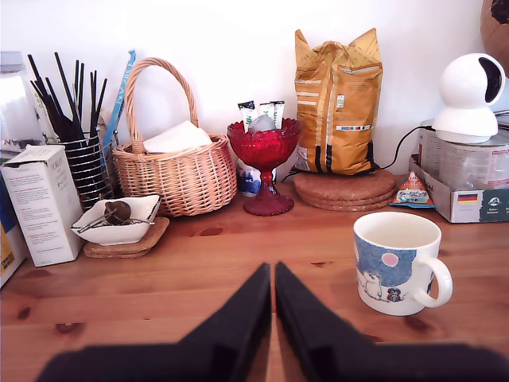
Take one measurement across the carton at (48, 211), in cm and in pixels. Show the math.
True size ~ 16.8 cm
Endpoints: (29, 146), (63, 262)
Size in pixels = sqrt((63 - 29)**2 + (262 - 146)**2) = 121 px
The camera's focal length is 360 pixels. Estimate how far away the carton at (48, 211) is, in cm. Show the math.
Distance = focal length * true size / size in pixels = 360 * 16.8 / 121 = 50.0 cm
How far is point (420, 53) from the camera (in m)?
0.68
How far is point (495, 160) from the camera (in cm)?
50.4
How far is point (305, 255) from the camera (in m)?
0.48
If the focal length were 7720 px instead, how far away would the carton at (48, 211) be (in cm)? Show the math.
Distance = focal length * true size / size in pixels = 7720 * 16.8 / 121 = 1071.9 cm
